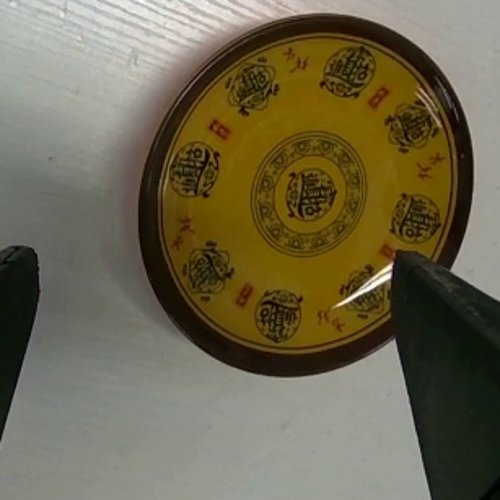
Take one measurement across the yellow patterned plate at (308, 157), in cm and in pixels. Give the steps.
Real size ≈ 15.1 cm
Edges: (189, 335), (420, 49)
Size in pixels = √((420 - 189)² + (335 - 49)²) = 368 px
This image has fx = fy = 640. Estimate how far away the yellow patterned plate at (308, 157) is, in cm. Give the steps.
Depth = focal length × real size / size in pixels = 640 × 15.1 / 368 = 26.3 cm
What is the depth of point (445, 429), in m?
0.11
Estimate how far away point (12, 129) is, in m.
0.25
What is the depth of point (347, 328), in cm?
28.9
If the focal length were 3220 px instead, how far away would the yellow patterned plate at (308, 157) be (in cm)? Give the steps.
Depth = focal length × real size / size in pixels = 3220 × 15.1 / 368 = 132.1 cm
